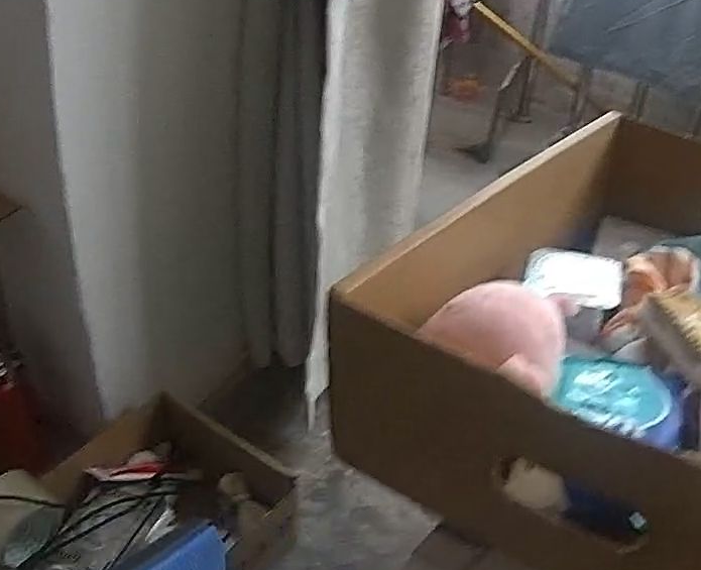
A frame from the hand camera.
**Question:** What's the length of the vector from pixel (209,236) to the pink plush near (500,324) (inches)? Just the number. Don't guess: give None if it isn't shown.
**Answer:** 22.1

